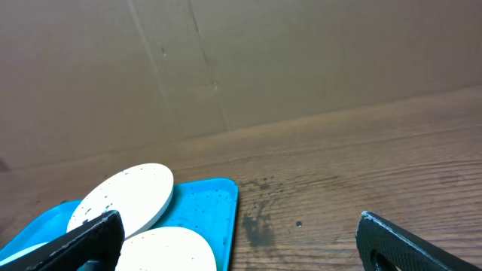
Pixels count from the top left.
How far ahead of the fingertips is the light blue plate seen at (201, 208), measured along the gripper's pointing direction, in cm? Approx. 23.3 centimetres
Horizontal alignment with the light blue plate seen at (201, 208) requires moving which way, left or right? Left
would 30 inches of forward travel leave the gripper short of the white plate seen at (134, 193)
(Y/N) N
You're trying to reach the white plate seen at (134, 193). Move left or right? Left
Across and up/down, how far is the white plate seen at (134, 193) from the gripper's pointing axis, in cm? 20.0 centimetres left; 22.2 centimetres down
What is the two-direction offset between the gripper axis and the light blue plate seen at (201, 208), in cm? 6.1 centimetres left; 19.7 centimetres down
